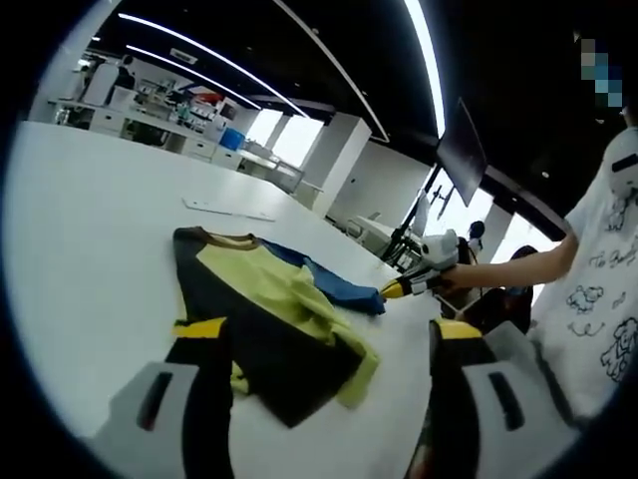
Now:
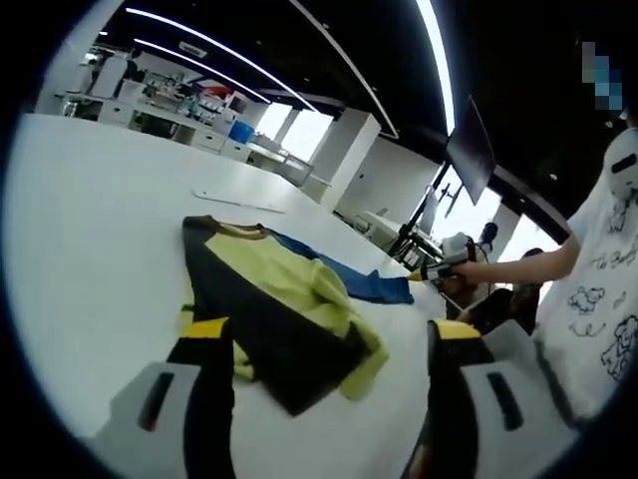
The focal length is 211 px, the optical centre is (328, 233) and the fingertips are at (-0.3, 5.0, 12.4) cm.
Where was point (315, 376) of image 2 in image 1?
[310, 387]
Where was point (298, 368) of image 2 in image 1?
[293, 380]
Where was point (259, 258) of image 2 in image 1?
[251, 269]
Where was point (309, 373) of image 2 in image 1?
[304, 384]
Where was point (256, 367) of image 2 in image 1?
[250, 381]
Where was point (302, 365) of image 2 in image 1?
[297, 377]
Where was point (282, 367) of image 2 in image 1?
[277, 380]
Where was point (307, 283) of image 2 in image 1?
[299, 294]
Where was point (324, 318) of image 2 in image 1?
[316, 329]
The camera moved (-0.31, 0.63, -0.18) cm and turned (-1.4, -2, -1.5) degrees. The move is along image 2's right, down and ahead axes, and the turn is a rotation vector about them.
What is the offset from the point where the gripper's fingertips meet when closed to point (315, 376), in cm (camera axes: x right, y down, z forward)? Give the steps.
Match in image 1: (310, 387)
Lens distortion: too large to triangulate
Depth ≈ 18.0 cm
Right of the camera ≈ -1.3 cm
Down from the camera ≈ 14.8 cm
From the fingertips = (right, down, depth) - fingertips = (-1.3, 14.8, 18.0) - (-0.3, 5.0, 12.4) = (-1.0, 9.8, 5.6) cm
If I closed now, would that point be between the fingertips? no
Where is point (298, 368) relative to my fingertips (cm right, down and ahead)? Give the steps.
Match in image 1: (293, 380)
Lens distortion: too large to triangulate
Depth ≈ 17.5 cm
Right of the camera ≈ -2.9 cm
Down from the camera ≈ 13.4 cm
From the fingertips = (right, down, depth) - fingertips = (-2.9, 13.4, 17.5) - (-0.3, 5.0, 12.4) = (-2.6, 8.4, 5.1) cm
If I closed now, would that point be between the fingertips? no
